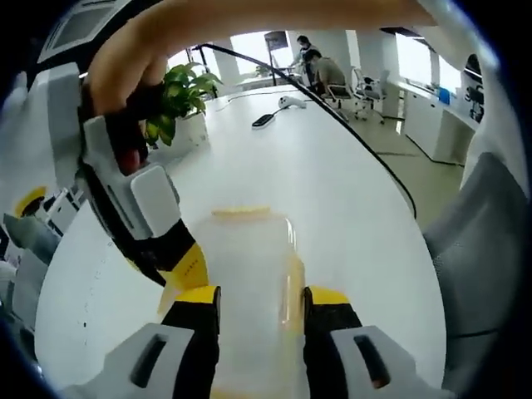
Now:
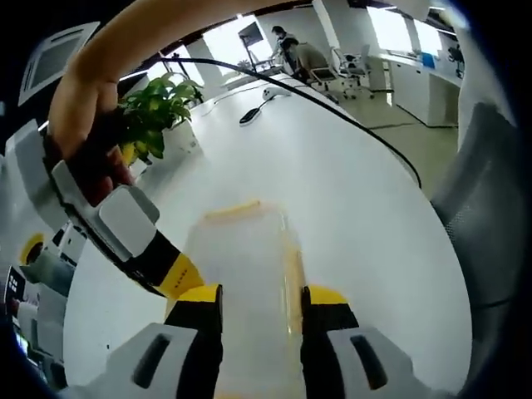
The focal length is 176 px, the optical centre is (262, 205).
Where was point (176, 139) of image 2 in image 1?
[188, 129]
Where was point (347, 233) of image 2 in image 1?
[344, 250]
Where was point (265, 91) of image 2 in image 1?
[282, 98]
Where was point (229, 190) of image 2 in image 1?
[234, 190]
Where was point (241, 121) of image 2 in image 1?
[254, 124]
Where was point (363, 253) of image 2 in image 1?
[356, 271]
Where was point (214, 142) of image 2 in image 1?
[224, 140]
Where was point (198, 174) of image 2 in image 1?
[204, 168]
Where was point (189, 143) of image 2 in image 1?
[199, 136]
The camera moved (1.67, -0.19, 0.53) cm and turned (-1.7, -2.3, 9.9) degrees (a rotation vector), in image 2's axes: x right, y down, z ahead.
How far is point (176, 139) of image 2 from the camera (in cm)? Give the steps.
Same point in image 1: (188, 129)
Lens distortion: too large to triangulate
Estimated depth ≈ 45.9 cm
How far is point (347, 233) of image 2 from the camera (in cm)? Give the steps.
Same point in image 1: (344, 250)
Lens distortion: too large to triangulate
Estimated depth ≈ 19.1 cm
